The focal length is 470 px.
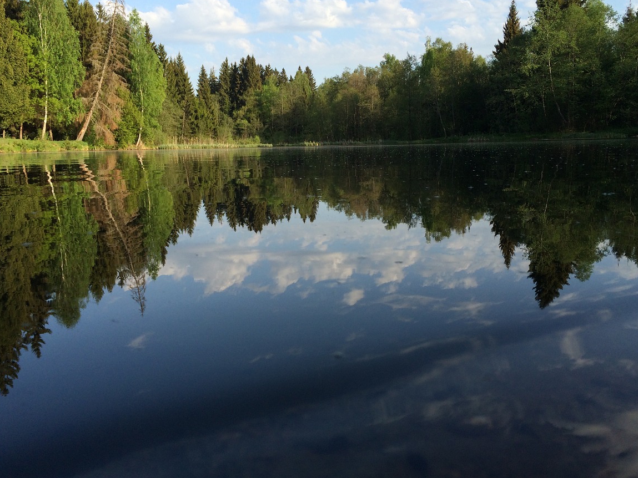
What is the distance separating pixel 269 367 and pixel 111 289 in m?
2.20

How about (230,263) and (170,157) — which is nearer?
(230,263)

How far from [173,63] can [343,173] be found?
67495mm

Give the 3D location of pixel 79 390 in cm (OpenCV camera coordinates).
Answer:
(-126, 80, 254)

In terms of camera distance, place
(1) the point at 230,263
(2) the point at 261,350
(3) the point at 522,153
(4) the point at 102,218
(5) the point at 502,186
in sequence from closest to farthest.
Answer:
(2) the point at 261,350 → (1) the point at 230,263 → (4) the point at 102,218 → (5) the point at 502,186 → (3) the point at 522,153

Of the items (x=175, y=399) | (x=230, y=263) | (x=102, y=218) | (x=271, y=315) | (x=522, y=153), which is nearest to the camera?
(x=175, y=399)

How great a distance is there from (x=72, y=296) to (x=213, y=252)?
5.76 feet

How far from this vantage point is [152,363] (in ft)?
9.21

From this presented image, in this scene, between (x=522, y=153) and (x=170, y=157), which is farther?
(x=170, y=157)

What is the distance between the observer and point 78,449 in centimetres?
207

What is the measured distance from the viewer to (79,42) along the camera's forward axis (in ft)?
143

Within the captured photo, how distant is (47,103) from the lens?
136 ft

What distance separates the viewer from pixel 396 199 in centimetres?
904

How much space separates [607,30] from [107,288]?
51.4m

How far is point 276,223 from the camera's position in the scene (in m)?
7.14

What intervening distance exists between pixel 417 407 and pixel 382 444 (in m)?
0.32

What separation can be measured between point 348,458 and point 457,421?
1.78 feet

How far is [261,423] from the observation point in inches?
86.6

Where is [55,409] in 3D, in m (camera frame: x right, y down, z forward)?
(-1.29, 0.84, 2.37)

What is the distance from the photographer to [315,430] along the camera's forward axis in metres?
2.13

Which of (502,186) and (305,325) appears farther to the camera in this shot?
(502,186)

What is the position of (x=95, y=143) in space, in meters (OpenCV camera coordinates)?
(-21.10, -9.03, 45.02)

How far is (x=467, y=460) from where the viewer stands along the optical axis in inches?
74.4
